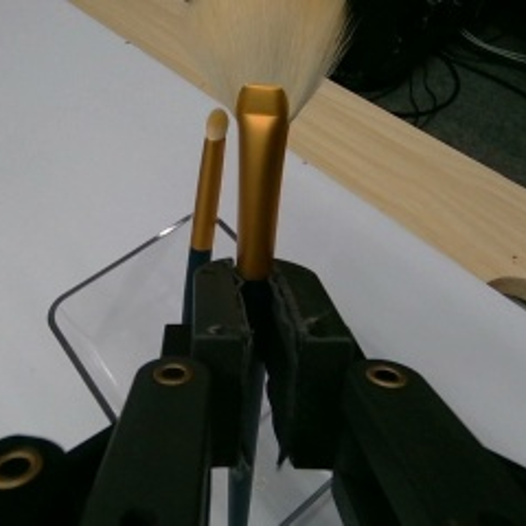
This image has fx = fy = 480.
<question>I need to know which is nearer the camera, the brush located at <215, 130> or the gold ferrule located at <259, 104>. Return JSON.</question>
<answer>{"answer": "gold ferrule"}</answer>
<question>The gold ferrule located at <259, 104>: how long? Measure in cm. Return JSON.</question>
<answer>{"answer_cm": 3.8}</answer>
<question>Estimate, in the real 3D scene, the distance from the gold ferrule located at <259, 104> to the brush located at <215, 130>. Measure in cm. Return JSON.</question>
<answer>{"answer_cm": 5.2}</answer>
